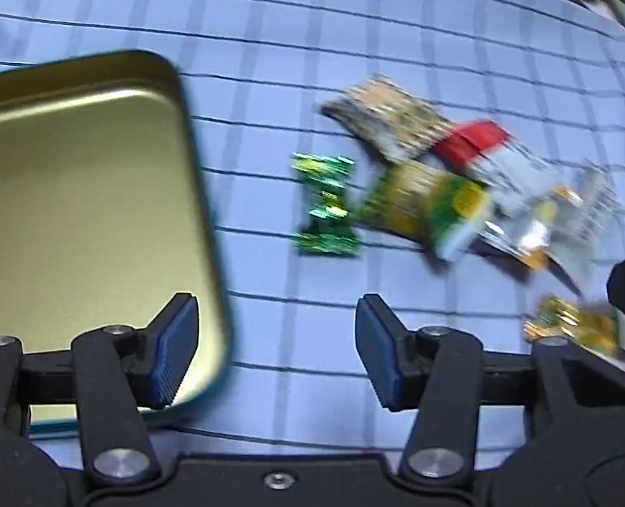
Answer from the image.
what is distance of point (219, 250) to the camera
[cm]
~23.8 centimetres

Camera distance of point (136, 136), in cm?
~29.5 centimetres

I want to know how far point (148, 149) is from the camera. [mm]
~292 millimetres

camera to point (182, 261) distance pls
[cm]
~26.5 centimetres

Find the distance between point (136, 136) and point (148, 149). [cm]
~1.2 centimetres

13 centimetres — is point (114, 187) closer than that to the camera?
no

